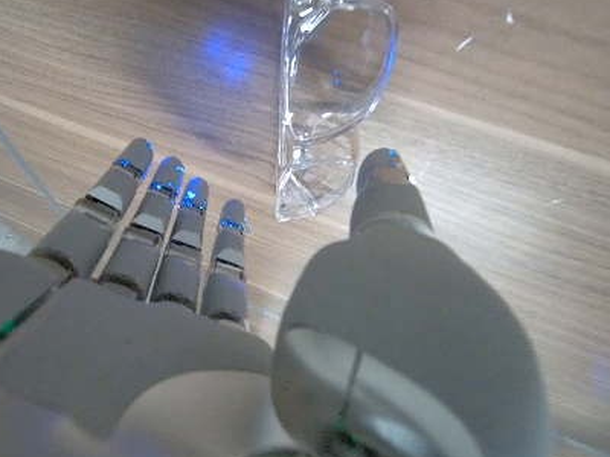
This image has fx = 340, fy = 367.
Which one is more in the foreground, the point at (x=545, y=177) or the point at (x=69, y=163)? Going with the point at (x=545, y=177).
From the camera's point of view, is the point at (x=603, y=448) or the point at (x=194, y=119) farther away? The point at (x=603, y=448), by depth.
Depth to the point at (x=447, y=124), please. Its depth is about 0.169 m.
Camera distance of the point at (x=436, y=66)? Somewhere near 0.149 m.
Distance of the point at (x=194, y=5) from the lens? I'd estimate 0.147 m.
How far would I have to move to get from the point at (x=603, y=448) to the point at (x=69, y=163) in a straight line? approx 0.651 m
